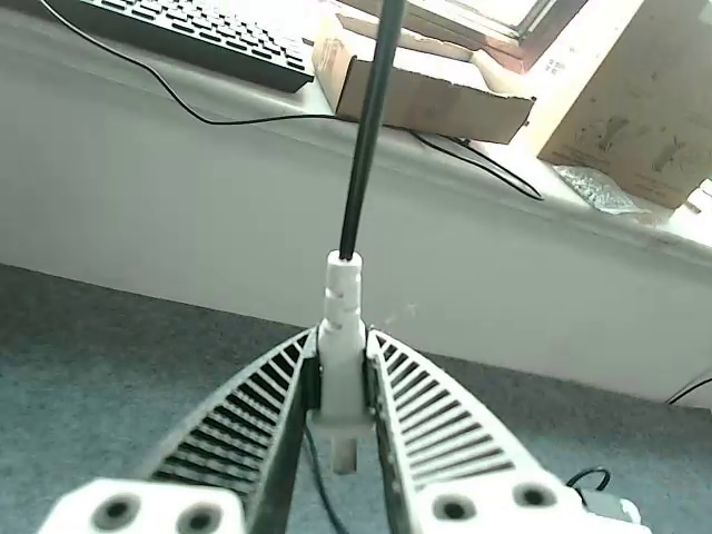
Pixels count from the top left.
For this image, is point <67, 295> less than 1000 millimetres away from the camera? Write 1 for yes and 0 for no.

1

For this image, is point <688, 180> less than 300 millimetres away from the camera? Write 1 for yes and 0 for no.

0

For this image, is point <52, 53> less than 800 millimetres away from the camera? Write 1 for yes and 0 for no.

1

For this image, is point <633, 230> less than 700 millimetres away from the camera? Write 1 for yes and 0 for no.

1

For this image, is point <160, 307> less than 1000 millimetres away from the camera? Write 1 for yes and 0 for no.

1

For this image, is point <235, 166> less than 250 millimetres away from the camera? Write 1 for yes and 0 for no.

0

